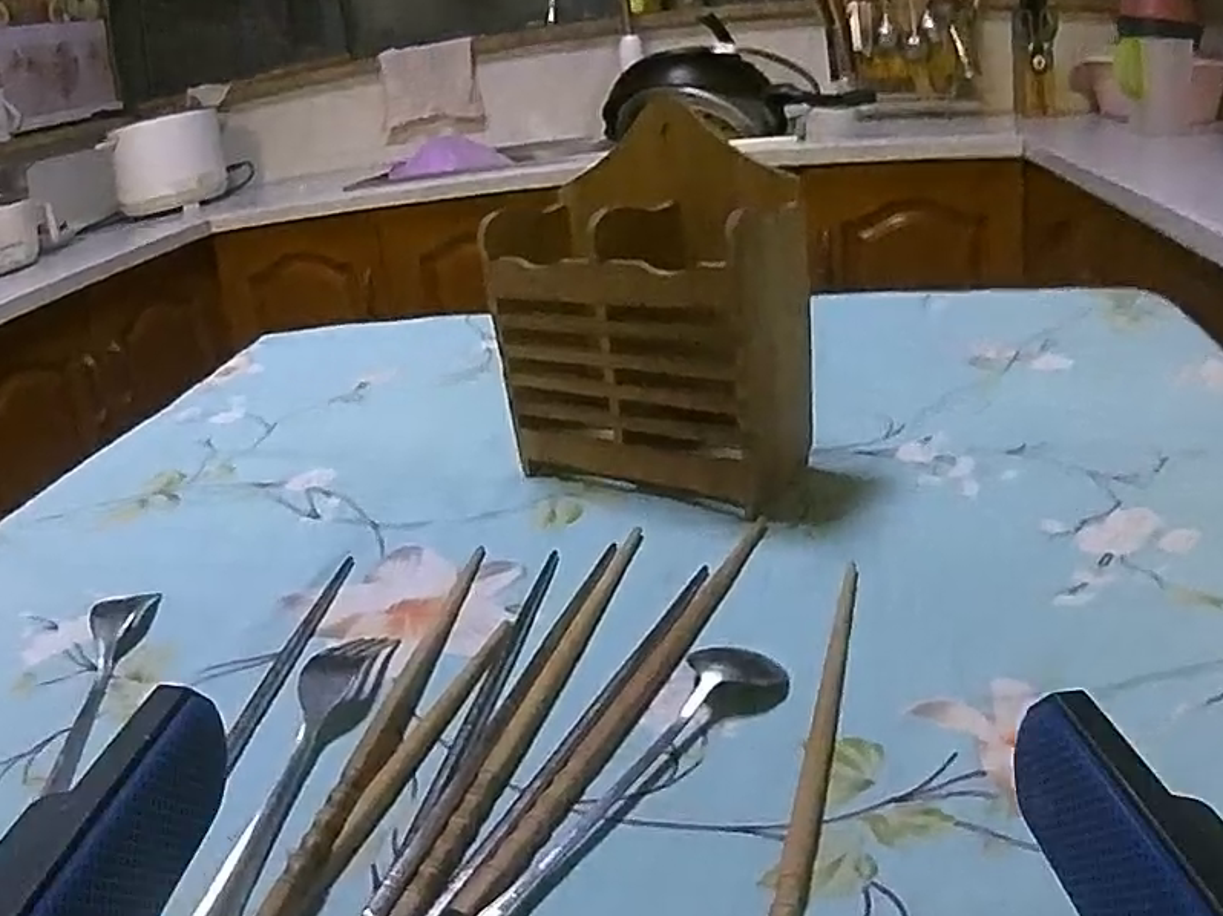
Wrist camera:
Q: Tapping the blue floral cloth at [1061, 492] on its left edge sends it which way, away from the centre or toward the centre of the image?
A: Away from the centre
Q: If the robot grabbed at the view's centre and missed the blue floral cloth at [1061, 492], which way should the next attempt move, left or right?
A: Right
